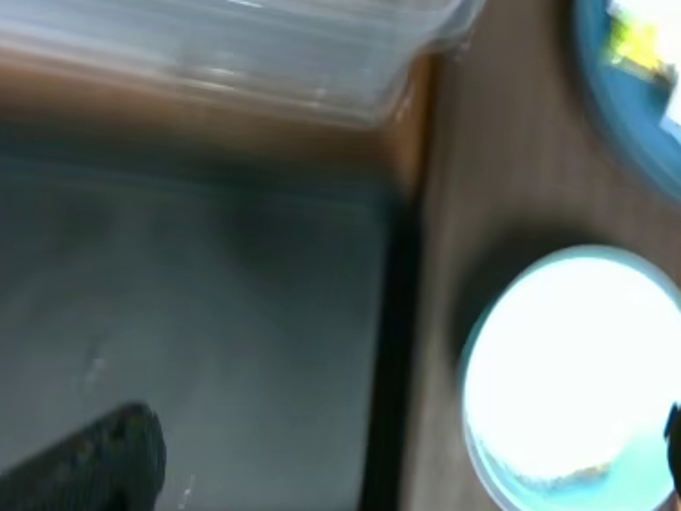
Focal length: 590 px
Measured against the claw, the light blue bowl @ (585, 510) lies right.
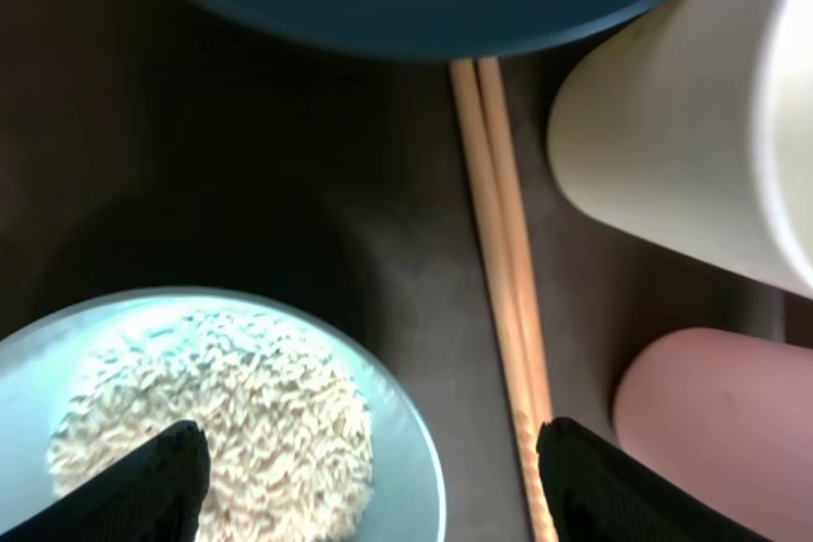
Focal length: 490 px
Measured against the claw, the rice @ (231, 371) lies left.
